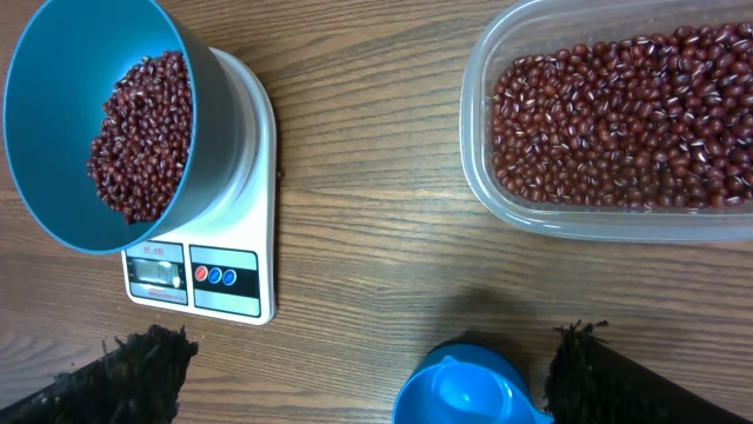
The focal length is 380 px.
Input: How much farther forward along the gripper's pointing direction is the white scale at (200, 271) than the fingertips? Give it in centimetres.
Output: 19.5 cm.
Input: how far ahead along the gripper direction is the blue bowl at (87, 37)
Give it in centimetres.
Output: 22.1 cm.
Input: Looking at the wrist camera feed, what's the up/down separation between the blue bowl at (87, 37) and the gripper's pointing line? Give it in centimetres.
Output: 7.1 cm up.
Input: Estimate the vertical offset, in the end effector's frame, from the end-effector axis to the small blue scoop. Give it in centimetres.
Output: 15.3 cm down.
Input: How much approach distance remains between the fingertips and the small blue scoop? Give it in centimetres.
Output: 11.9 cm.
Input: L/R offset to the small blue scoop from the tips? Give it in centimetres.
Output: 6.3 cm right.
Input: To center the gripper on the white scale, go left or right?
Output: Left.
